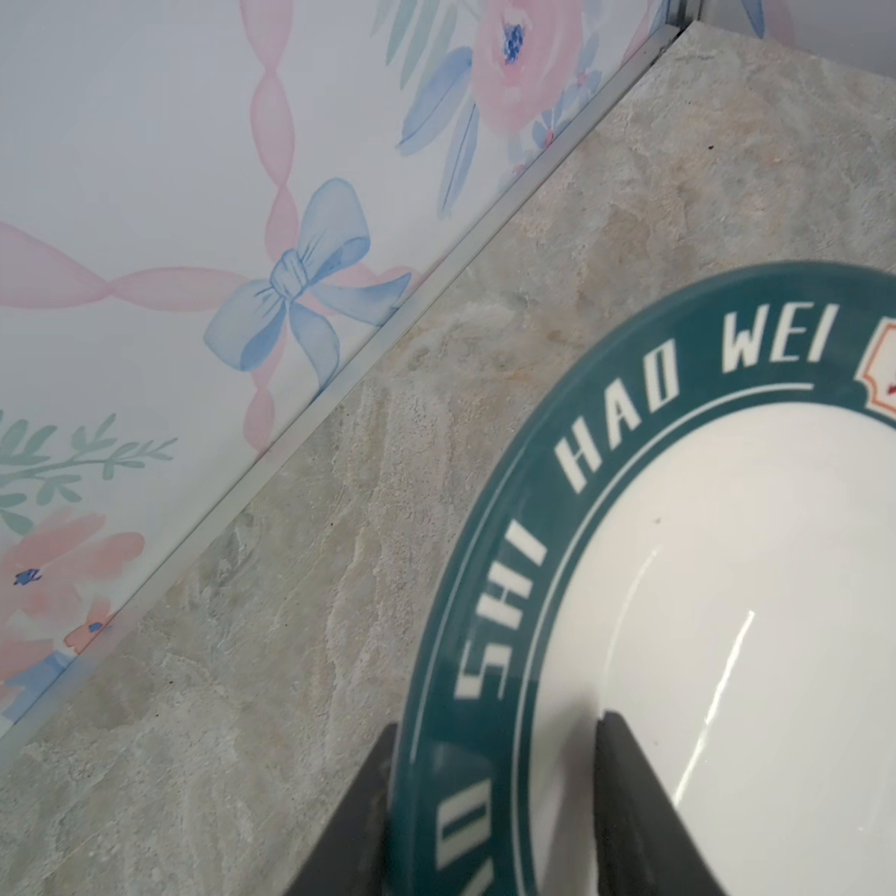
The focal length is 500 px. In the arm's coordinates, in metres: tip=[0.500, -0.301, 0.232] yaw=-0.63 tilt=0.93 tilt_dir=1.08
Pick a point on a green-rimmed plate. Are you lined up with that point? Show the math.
Green-rimmed plate: pixel (889, 642)
Going straight down, the gripper lands at: (488, 751)
Error right in the image ~ 0.094 m
Error up in the image ~ 0.020 m
Image right, in the arm's axes = (cos(yaw), sin(yaw)) = (cos(-0.63), sin(-0.63)) = (0.808, -0.589)
Image up, in the arm's axes = (-sin(yaw), cos(yaw)) = (0.589, 0.808)
Move = error right * image right + error up * image up = 0.094 * (0.808, -0.589) + 0.020 * (0.589, 0.808) = (0.088, -0.039) m
Goal = tip + move = (0.500, -0.301) + (0.088, -0.039) = (0.588, -0.340) m
Distance to move = sqrt(0.088**2 + (-0.039)**2) = 0.096 m
Lined up (within 0.02 m)? 0.096 >= 0.02, so no
